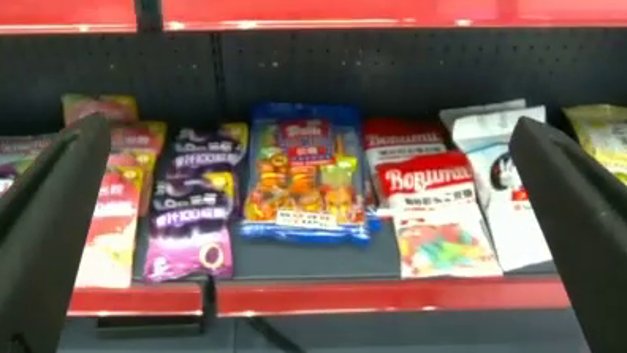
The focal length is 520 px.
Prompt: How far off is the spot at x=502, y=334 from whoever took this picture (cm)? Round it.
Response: 101cm

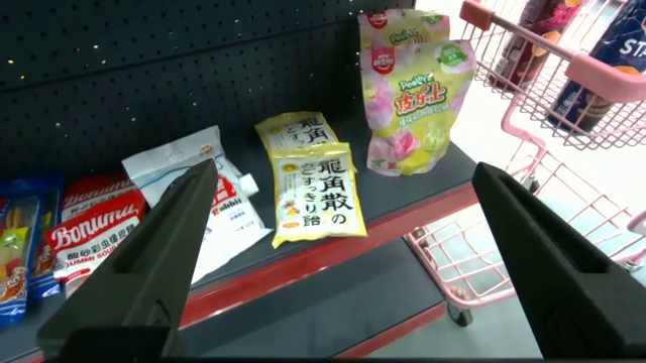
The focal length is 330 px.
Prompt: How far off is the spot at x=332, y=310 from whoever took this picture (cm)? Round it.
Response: 79cm

